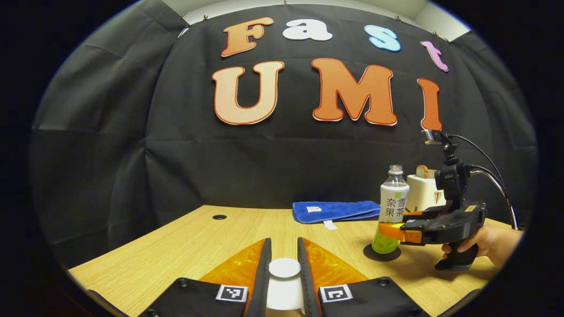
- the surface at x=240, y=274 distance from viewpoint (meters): 0.08
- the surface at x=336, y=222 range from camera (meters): 0.54
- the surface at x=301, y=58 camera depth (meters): 0.61
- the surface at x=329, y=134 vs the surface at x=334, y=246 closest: surface at x=334, y=246
